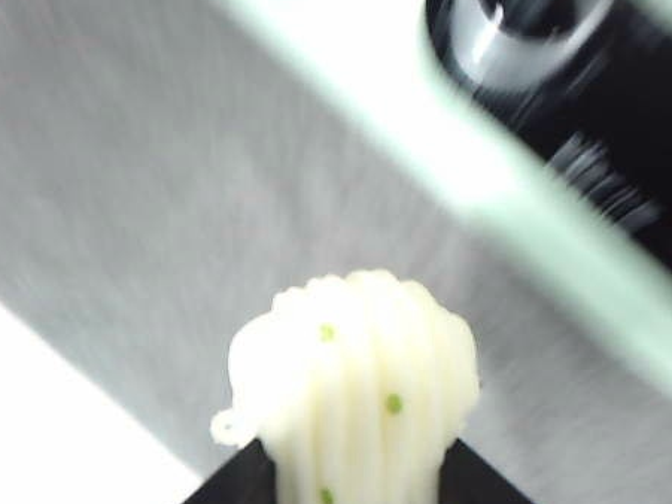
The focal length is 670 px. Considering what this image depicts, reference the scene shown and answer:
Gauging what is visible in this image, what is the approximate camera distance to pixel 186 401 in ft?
0.861

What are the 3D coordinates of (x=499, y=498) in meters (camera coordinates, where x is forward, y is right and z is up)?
(0.090, 0.022, -0.034)

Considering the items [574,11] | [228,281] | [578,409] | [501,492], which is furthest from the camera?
[228,281]

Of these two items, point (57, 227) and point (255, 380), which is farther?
point (57, 227)

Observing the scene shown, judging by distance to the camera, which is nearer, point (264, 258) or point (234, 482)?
point (234, 482)

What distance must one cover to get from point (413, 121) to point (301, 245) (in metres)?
0.081

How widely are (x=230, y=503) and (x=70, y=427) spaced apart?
207 millimetres

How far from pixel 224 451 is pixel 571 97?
0.586ft

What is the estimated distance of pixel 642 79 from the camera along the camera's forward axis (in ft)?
0.561

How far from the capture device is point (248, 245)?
25.4 centimetres

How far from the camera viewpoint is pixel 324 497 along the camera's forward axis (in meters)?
0.103

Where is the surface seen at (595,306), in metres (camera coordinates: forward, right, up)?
(0.181, 0.071, -0.015)

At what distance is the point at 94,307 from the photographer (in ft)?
0.876

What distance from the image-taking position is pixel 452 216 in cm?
23.9

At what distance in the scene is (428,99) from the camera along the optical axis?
0.598 ft

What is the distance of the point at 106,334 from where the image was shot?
267 mm

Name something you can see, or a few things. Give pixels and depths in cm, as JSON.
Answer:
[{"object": "ridged bun", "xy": [355, 422], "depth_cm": 10.3}]

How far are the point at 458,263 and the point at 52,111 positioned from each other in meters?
0.165
